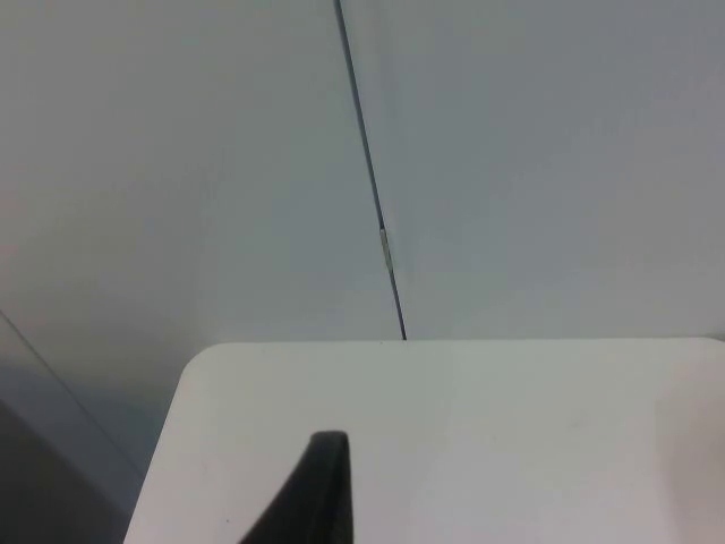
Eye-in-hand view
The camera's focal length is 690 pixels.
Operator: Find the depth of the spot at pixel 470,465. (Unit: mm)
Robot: 555 millimeters or so.
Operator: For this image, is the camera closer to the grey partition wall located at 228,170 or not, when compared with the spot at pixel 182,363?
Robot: yes
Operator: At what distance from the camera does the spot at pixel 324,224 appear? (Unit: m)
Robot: Roughly 0.556 meters.
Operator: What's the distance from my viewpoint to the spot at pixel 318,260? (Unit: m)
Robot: Somewhere near 0.588 meters.
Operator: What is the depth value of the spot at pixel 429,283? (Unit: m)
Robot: Somewhere near 0.593 meters.
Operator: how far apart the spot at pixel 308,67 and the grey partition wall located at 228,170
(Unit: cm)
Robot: Close to 11.4 centimeters.
